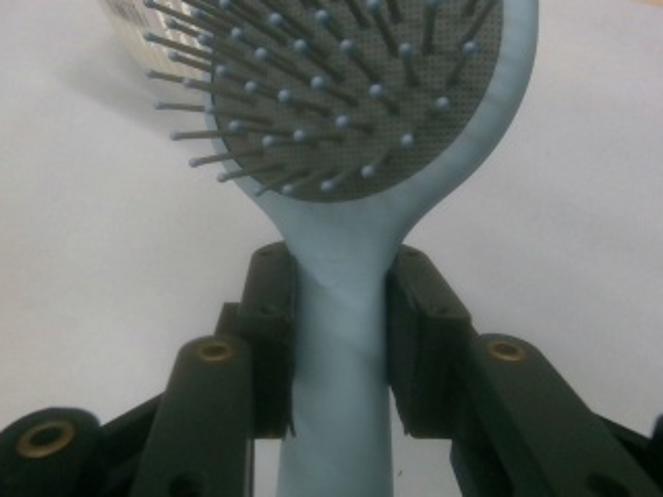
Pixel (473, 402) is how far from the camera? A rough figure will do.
Roughly 7 cm.
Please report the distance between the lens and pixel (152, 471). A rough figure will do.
Roughly 5 cm.
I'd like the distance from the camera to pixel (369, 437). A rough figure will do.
Roughly 9 cm.
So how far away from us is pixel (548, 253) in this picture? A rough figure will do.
Roughly 21 cm.
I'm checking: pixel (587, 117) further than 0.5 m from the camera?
No.
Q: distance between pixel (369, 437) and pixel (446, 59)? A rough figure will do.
Roughly 7 cm.
